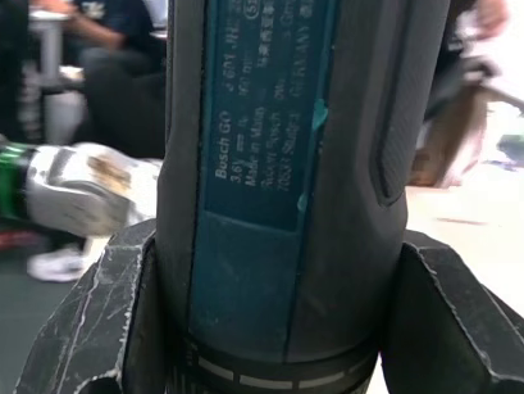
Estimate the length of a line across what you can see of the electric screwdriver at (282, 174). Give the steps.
Real size ≈ 3.3 cm
Edge pixels: (161, 169), (404, 181)
Size in the image = √((404 - 161)² + (181 - 169)²) = 243 px
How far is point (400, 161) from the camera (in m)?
0.065
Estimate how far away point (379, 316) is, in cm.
7.8
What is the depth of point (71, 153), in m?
0.350
